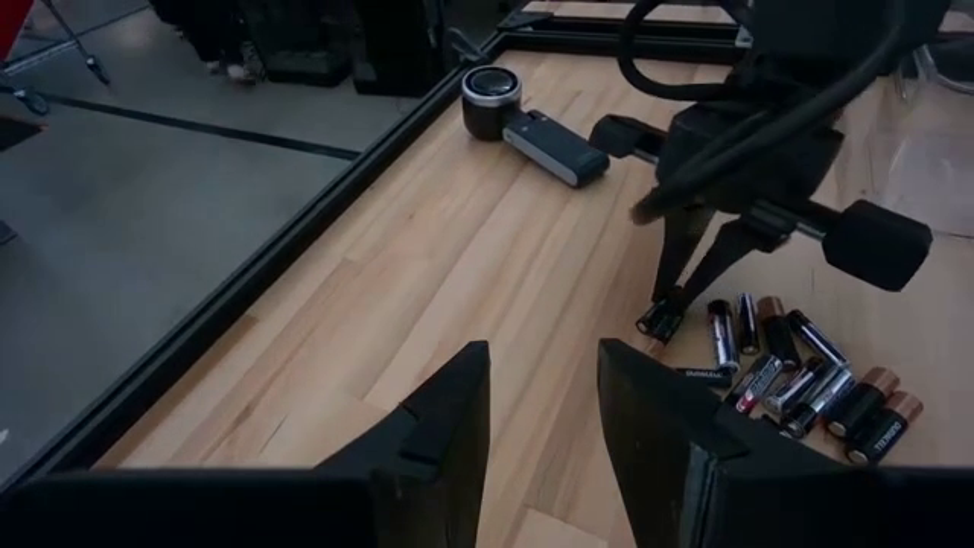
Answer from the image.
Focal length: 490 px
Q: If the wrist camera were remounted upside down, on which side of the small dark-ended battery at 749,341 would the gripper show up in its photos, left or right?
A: Right.
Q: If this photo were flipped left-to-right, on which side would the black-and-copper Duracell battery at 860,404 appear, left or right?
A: Left.
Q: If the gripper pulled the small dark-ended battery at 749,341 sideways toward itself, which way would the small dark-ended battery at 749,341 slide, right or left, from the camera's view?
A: Left.
